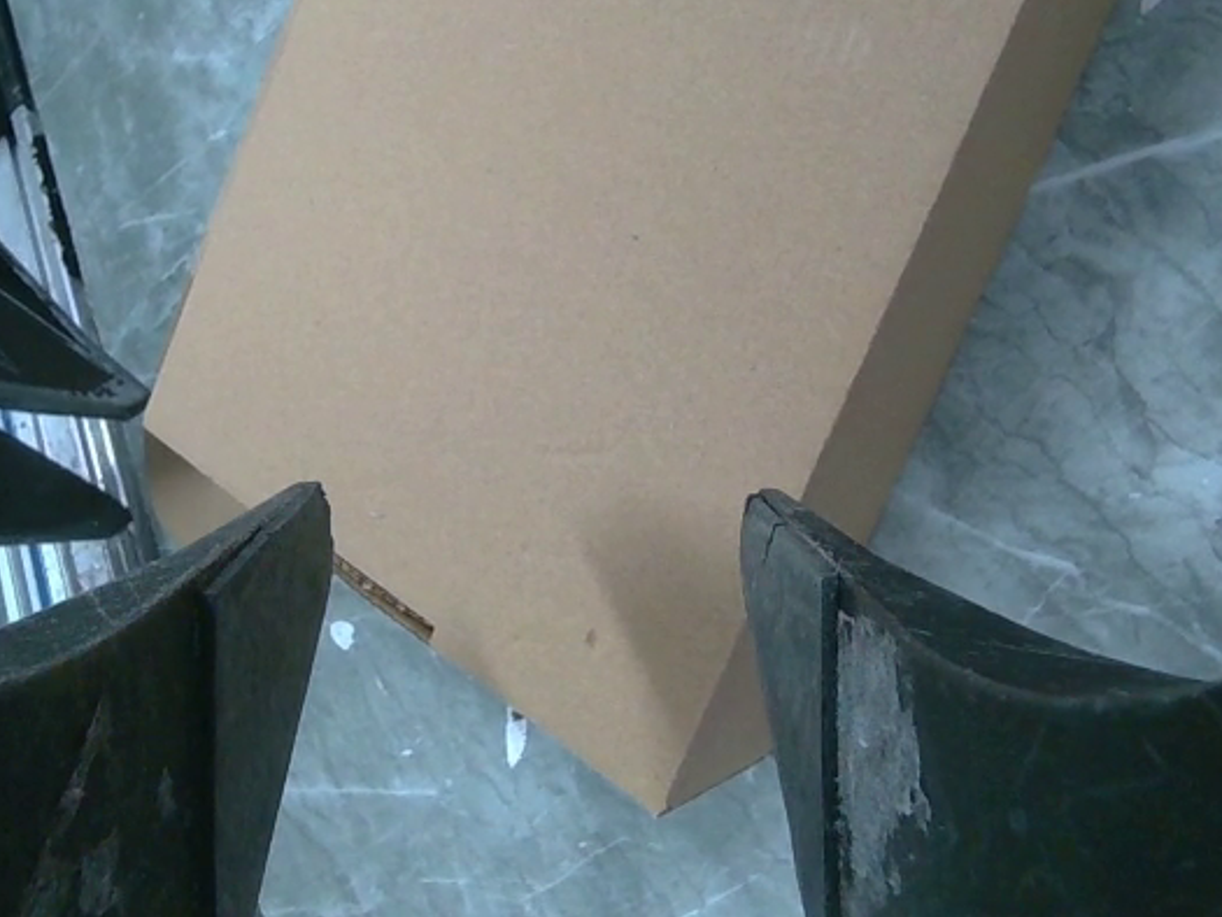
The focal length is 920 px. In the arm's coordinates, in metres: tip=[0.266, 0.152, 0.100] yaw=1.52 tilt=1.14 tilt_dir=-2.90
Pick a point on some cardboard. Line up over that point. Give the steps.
Cardboard: at (643, 150)
Spot straight below the gripper: (635, 505)
Offset right in the picture ≈ 0.002 m
Offset up in the picture ≈ 0.070 m
Picture right, in the arm's axes = (cos(yaw), sin(yaw)) = (cos(1.52), sin(1.52)) = (0.051, 0.999)
Picture up, in the arm's axes = (-sin(yaw), cos(yaw)) = (-0.999, 0.051)
Move = offset right × picture right + offset up × picture up = 0.002 × (0.051, 0.999) + 0.070 × (-0.999, 0.051) = (-0.070, 0.006) m
Target = tip + move = (0.266, 0.152) + (-0.070, 0.006) = (0.196, 0.158) m
Distance to move = √((-0.070)² + 0.006²) = 0.070 m
Lined up before moving (within 0.02 m)? 0.070 ≥ 0.02, so no
